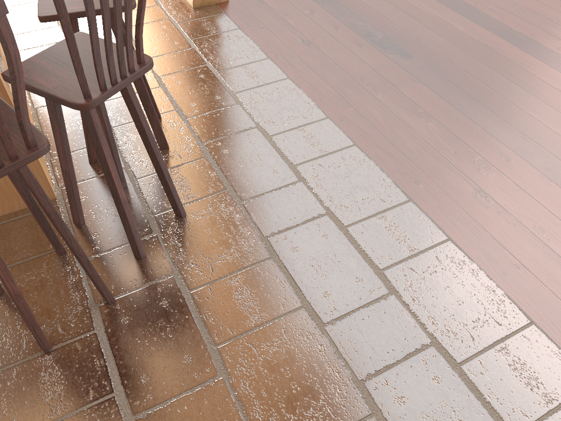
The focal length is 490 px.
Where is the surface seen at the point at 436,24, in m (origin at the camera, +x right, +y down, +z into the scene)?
(1.26, -1.50, 3.92)

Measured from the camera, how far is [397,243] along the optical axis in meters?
2.35

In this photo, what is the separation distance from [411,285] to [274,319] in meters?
0.64

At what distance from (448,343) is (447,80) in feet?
6.65

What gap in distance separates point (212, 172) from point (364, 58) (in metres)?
1.58

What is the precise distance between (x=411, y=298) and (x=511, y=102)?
5.80 feet

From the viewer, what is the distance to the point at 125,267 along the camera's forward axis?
2.24m

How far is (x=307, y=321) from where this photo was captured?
205 centimetres

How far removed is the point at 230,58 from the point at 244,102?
22.7 inches

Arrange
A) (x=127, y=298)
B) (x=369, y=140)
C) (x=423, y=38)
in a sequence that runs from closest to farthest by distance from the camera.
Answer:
(x=127, y=298) < (x=369, y=140) < (x=423, y=38)

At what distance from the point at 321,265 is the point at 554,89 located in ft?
7.29

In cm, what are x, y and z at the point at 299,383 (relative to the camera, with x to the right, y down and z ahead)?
(7, 67, 187)

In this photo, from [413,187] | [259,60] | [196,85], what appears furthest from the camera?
[259,60]

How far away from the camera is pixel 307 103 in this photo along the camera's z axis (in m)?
3.15

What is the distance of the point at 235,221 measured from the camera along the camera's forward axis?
2438 mm

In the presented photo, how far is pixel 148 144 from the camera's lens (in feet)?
6.96

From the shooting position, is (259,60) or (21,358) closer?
(21,358)

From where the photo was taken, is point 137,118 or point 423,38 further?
point 423,38

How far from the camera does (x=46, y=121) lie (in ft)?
9.85

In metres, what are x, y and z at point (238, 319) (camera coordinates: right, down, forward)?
(-0.18, 0.46, 2.06)

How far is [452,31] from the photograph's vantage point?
384cm

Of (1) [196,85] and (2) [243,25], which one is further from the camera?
(2) [243,25]

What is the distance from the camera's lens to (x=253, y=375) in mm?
1889
